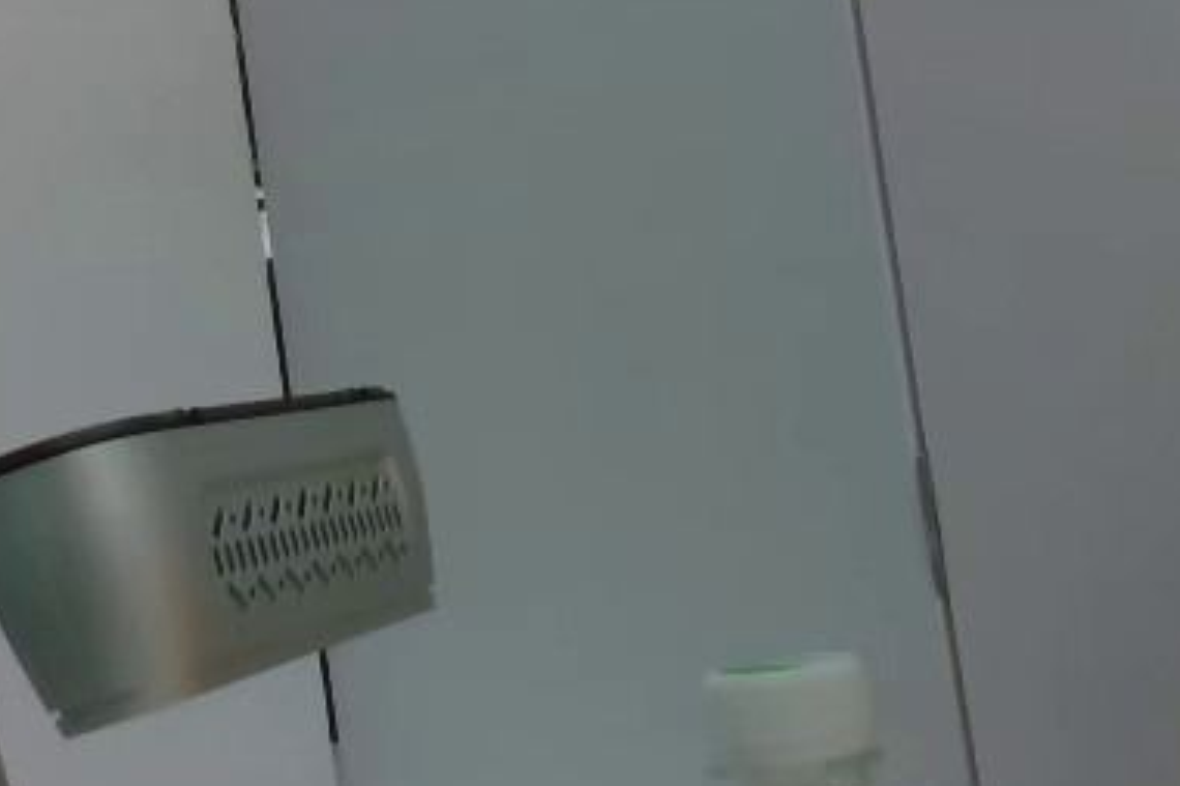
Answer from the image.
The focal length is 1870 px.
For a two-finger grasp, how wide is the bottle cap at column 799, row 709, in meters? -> roughly 0.019 m
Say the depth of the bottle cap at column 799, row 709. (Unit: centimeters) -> Maybe 35.1 cm.
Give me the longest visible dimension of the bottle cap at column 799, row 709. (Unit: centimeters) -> Looks like 3.0 cm.
